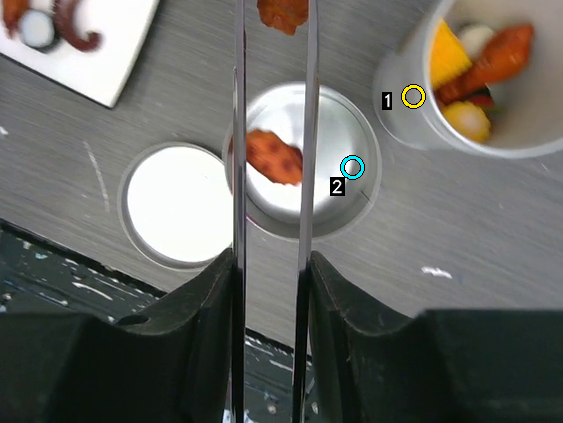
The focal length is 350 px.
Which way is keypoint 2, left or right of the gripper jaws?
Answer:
right
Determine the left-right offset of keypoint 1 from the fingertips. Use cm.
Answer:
8.6 to the right
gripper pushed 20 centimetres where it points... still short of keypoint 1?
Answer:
no
